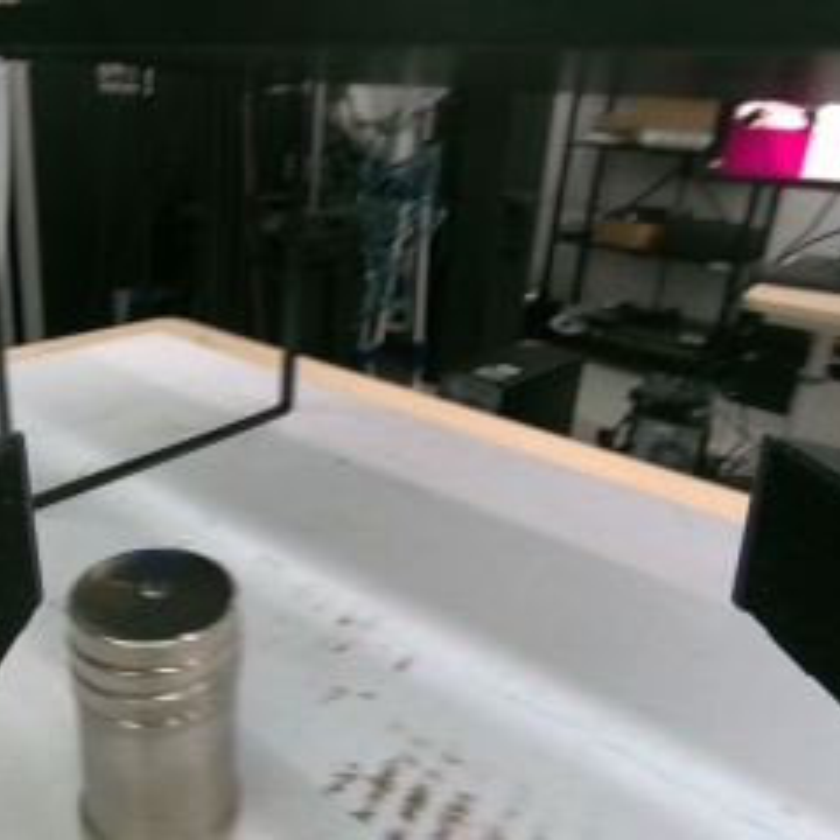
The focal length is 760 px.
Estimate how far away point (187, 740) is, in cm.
17.5
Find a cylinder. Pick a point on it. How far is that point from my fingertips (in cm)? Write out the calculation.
Where the fingertips would meet: pixel (374, 461), depth ≈ 11.2 cm
Cylinder: pixel (152, 610), depth ≈ 17.3 cm
Ahead = object depth - fingertip depth = 17.3 - 11.2 = 6.1 cm
Right of the fingertips ≈ -4.6 cm
Down from the fingertips ≈ 3.8 cm
Distance = √(ahead² + right² + down²) = √(6.1² + (-4.6)² + 3.8²) = 8.5 cm
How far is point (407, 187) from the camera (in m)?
2.374
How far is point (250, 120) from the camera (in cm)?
134.7
